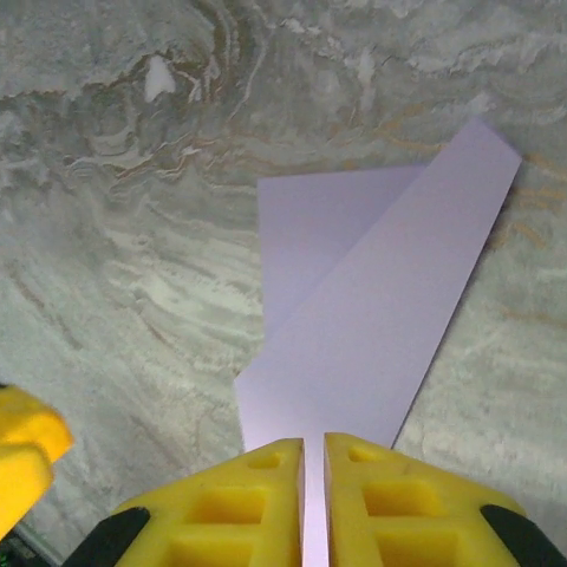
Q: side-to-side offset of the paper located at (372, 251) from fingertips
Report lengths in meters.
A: 0.018 to the right
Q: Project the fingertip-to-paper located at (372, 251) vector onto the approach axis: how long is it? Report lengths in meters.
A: 0.058
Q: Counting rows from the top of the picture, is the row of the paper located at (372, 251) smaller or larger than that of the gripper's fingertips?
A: smaller
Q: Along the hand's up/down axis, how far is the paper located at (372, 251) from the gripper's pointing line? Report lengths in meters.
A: 0.022 up
